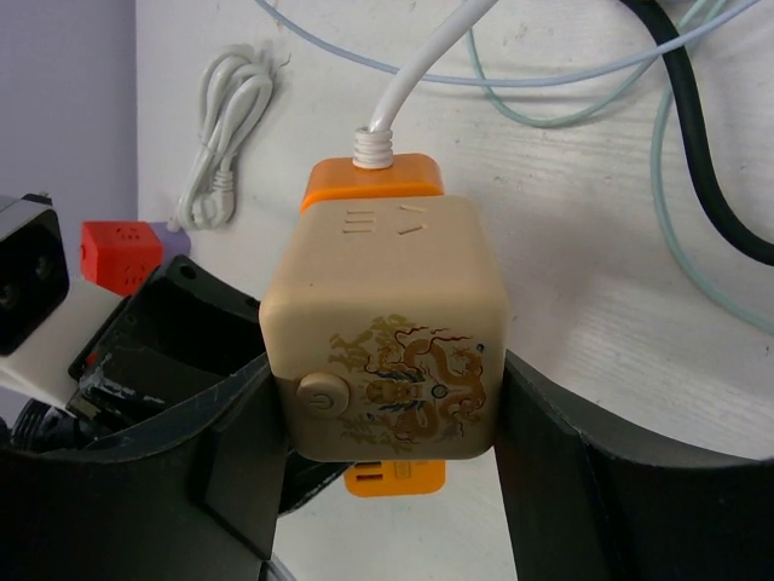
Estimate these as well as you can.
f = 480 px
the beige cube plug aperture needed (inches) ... 2
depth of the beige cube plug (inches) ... 4
